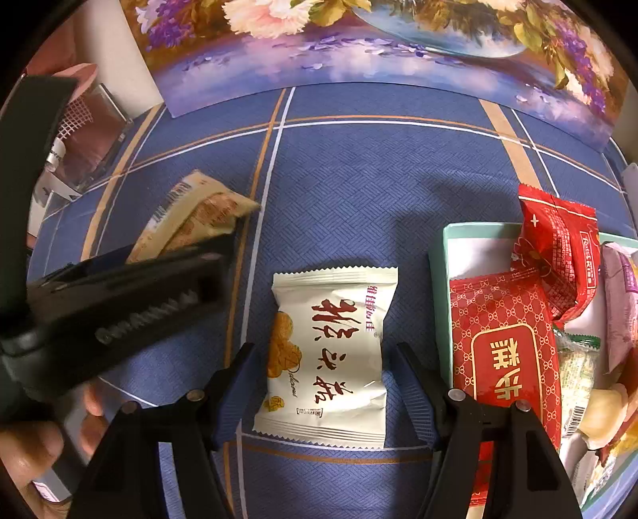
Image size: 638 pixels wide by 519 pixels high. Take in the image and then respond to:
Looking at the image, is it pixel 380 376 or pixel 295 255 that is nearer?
pixel 380 376

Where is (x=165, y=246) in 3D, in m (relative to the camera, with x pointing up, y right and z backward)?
(0.019, -0.088, -0.116)

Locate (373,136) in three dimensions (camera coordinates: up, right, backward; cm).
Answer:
(10.8, 3.8, -15.7)

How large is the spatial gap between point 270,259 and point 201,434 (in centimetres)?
10.4

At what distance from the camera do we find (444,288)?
97 mm

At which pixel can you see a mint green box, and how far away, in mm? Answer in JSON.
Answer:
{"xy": [439, 280], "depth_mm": 106}

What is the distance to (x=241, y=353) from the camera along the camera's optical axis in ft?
0.33

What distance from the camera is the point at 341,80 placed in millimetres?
180

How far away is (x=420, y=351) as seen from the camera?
0.384ft

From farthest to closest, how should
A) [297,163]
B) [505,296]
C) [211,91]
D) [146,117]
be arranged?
[146,117] > [211,91] > [297,163] > [505,296]

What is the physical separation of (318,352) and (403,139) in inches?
6.26

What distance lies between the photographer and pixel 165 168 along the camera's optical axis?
0.18 meters

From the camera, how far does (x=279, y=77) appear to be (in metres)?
0.18

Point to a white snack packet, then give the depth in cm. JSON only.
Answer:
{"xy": [331, 351], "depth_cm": 10.4}

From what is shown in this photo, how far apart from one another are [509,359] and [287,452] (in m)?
0.12

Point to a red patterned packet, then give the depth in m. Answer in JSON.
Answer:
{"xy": [507, 343], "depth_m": 0.084}

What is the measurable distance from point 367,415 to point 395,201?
0.394 ft

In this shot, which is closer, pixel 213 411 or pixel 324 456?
pixel 213 411

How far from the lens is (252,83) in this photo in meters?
0.18

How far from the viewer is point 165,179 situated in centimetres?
18.0

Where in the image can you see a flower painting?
[359, 44]
